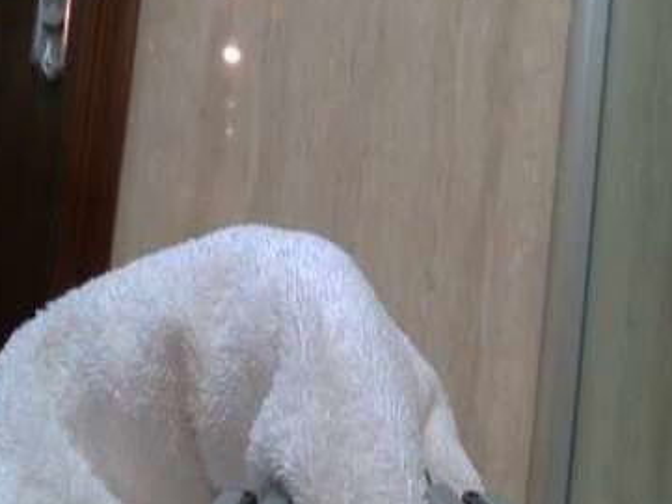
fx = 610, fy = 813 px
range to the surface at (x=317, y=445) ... 16.0 cm
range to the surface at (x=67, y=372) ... 17.8 cm
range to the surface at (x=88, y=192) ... 62.4 cm
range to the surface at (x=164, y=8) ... 67.1 cm
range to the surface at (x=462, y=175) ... 72.2 cm
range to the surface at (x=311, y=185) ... 68.8 cm
